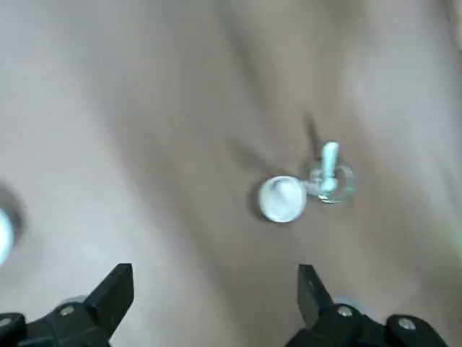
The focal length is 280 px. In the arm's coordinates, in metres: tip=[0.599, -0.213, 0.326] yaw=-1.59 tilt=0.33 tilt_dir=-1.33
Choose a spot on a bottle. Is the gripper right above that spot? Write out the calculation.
Bottle: pixel (331, 181)
Where the gripper would land: (169, 200)
Error right in the image ~ 0.285 m
Error up in the image ~ 0.026 m
Image right, in the arm's axes = (cos(yaw), sin(yaw)) = (cos(-1.59), sin(-1.59)) = (-0.019, -1.000)
Image up, in the arm's axes = (-sin(yaw), cos(yaw)) = (1.000, -0.019)
Move = error right * image right + error up * image up = 0.285 * (-0.019, -1.000) + 0.026 * (1.000, -0.019) = (0.021, -0.285) m
Goal = tip + move = (0.599, -0.213) + (0.021, -0.285) = (0.620, -0.498) m
Distance to move = sqrt(0.021**2 + (-0.285)**2) = 0.286 m
Lined up (within 0.02 m)? 0.286 >= 0.02, so no
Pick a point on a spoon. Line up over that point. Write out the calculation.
Spoon: pixel (329, 155)
Where the gripper would land: (169, 200)
Error right in the image ~ 0.237 m
Error up in the image ~ 0.071 m
Image right, in the arm's axes = (cos(yaw), sin(yaw)) = (cos(-1.59), sin(-1.59)) = (-0.019, -1.000)
Image up, in the arm's axes = (-sin(yaw), cos(yaw)) = (1.000, -0.019)
Move = error right * image right + error up * image up = 0.237 * (-0.019, -1.000) + 0.071 * (1.000, -0.019) = (0.066, -0.238) m
Goal = tip + move = (0.599, -0.213) + (0.066, -0.238) = (0.665, -0.451) m
Distance to move = sqrt(0.066**2 + (-0.238)**2) = 0.247 m
Lined up before moving (within 0.02 m)? 0.247 >= 0.02, so no
